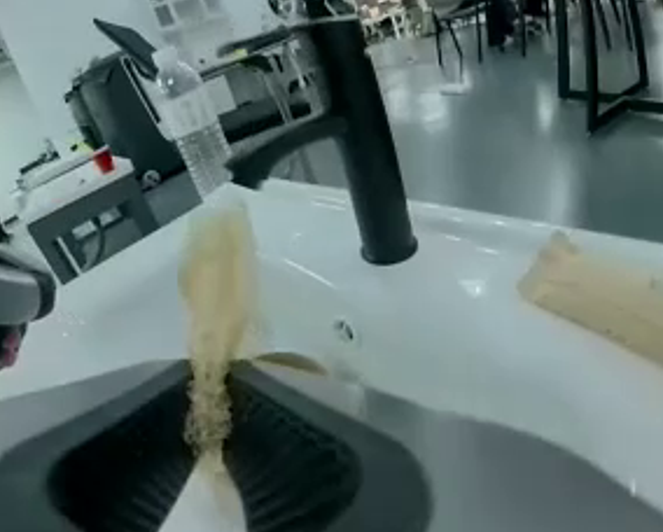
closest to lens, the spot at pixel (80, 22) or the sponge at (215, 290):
sponge at (215, 290)
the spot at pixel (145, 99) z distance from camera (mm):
2202
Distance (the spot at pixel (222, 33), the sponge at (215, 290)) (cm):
454.4
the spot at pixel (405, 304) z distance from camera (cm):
26.2
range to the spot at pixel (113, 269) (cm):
40.5
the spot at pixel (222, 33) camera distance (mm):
3510
